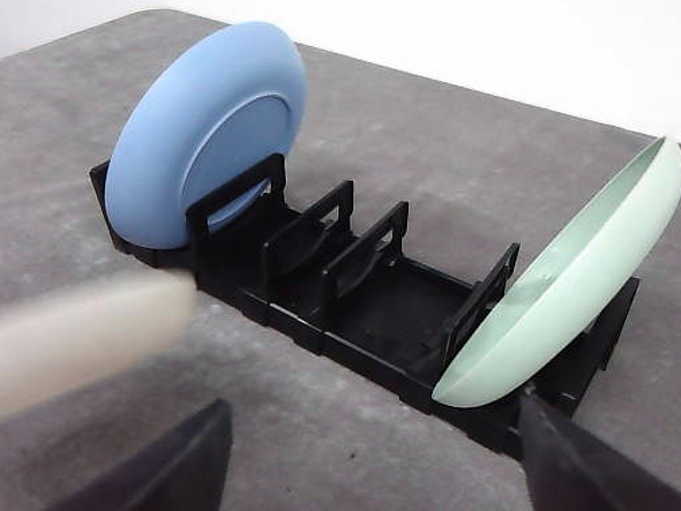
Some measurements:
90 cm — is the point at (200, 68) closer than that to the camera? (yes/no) Yes
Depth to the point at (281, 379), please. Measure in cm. 42.5 cm or so.
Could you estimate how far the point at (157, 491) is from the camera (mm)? About 89 mm.
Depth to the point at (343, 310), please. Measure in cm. Estimated at 46.3 cm.
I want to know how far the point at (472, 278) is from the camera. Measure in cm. The depth is 50.2 cm.
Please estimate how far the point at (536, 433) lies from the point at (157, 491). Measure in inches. Around 2.6 in, point to point.
